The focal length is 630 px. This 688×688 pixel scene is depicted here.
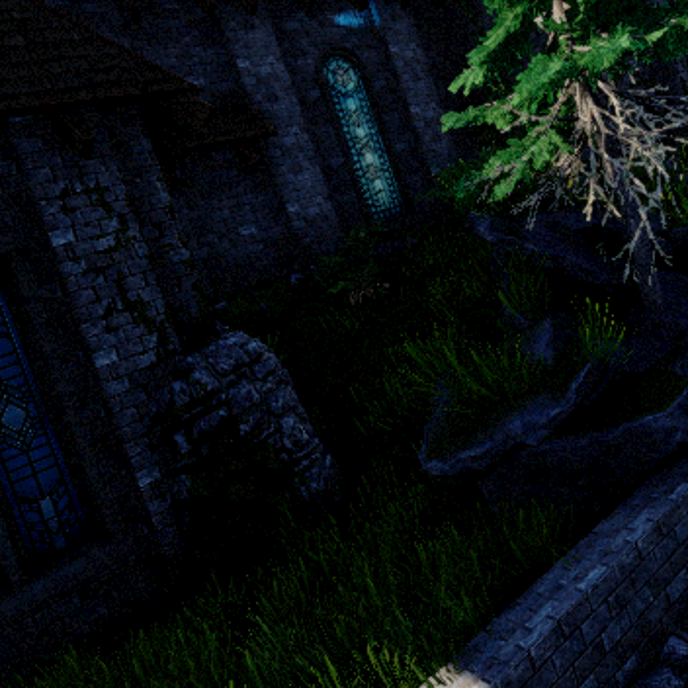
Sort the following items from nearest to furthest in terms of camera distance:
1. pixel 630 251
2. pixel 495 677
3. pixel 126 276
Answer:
pixel 495 677 → pixel 630 251 → pixel 126 276

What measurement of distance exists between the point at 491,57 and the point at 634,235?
10.8 feet

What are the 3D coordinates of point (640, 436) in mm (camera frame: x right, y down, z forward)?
(3057, 918, 6325)

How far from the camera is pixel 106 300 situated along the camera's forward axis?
774 centimetres

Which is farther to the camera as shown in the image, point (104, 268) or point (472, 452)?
point (104, 268)

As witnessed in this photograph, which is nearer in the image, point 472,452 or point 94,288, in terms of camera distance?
point 472,452

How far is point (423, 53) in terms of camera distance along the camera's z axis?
14194 mm

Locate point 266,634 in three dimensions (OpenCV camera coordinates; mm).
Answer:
(-673, 2617, 6254)

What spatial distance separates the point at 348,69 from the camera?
1340 cm

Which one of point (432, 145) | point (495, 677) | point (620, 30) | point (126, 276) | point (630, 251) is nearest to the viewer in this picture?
point (495, 677)

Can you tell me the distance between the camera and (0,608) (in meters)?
7.24

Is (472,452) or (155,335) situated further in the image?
(155,335)

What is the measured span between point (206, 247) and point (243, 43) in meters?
4.17

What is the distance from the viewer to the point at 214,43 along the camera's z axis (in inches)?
468

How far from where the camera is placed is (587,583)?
5.36 metres

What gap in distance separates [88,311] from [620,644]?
6455mm

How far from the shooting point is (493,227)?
8317 millimetres

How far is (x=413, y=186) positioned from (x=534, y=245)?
6.61 meters

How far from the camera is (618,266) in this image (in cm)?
783

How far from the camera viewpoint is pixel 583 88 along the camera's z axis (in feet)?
24.0

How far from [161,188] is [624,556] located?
682 centimetres

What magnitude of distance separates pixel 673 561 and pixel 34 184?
785cm

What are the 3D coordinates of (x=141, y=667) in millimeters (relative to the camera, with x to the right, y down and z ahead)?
(-1848, 2955, 6490)
